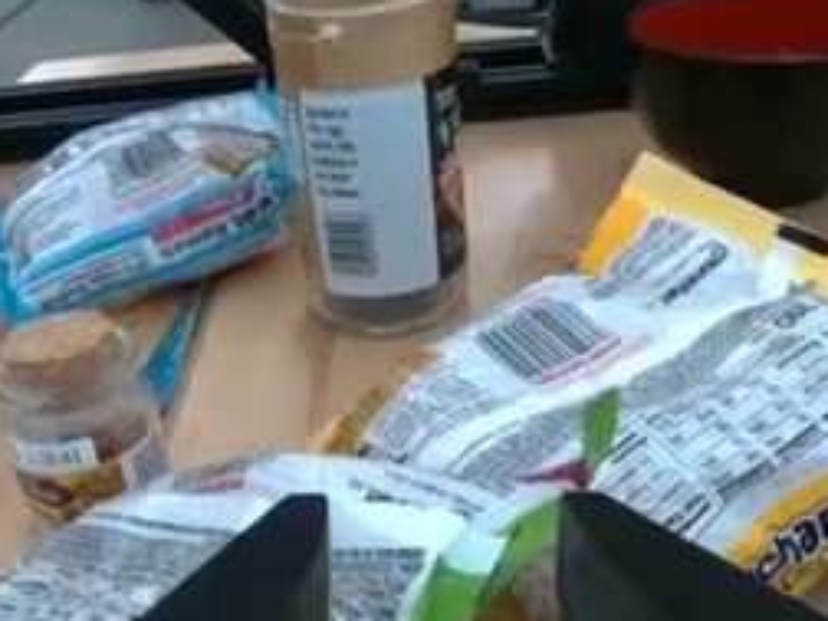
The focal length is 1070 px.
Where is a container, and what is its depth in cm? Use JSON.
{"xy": [366, 18], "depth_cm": 31.1}
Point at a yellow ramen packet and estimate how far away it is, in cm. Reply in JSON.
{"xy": [809, 379], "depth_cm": 23.5}
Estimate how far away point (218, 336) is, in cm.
38.1
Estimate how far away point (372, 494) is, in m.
0.19
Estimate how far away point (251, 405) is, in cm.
34.1
